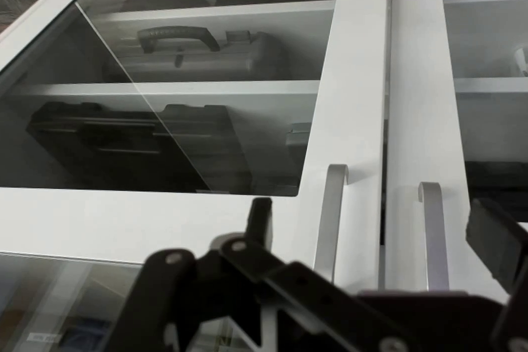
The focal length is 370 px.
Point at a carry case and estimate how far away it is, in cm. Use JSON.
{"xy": [248, 58], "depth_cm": 59.9}
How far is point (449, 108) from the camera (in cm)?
34.5
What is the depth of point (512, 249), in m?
0.128
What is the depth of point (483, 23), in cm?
56.5
